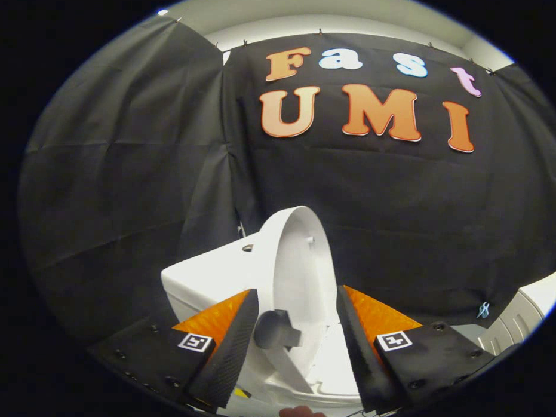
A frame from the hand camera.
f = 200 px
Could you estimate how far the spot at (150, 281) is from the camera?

75.1 centimetres

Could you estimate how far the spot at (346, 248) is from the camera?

99.4 centimetres

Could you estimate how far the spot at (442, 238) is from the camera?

75.1 centimetres

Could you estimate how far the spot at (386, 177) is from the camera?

85.8 centimetres

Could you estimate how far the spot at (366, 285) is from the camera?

96.0 centimetres

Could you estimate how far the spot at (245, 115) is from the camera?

115.6 centimetres

